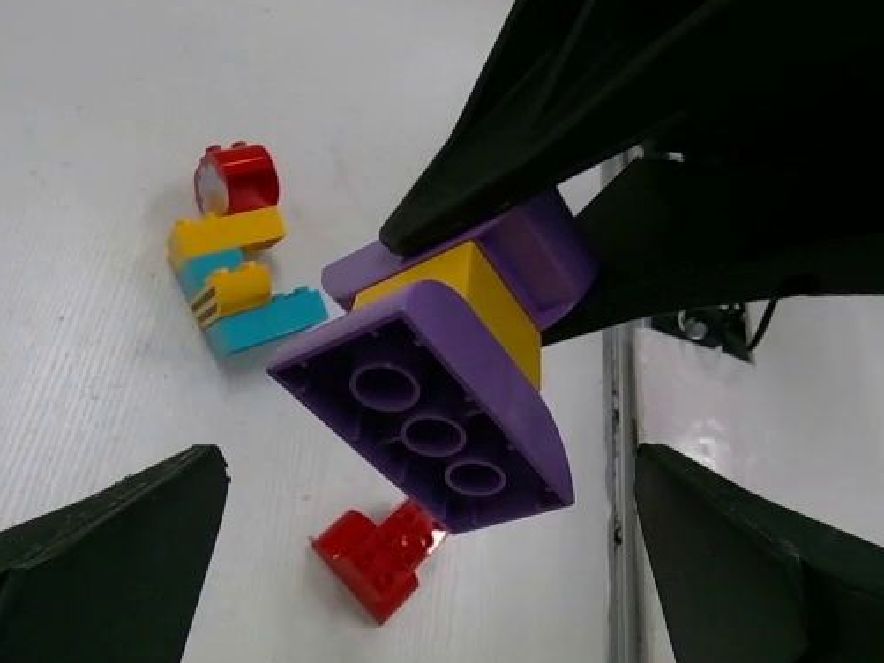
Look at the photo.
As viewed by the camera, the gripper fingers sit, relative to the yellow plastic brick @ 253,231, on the right.
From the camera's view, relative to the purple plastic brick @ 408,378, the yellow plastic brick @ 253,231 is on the left.
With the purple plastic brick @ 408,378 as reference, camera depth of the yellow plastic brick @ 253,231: farther.
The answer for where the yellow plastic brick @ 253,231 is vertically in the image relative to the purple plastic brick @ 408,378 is up.
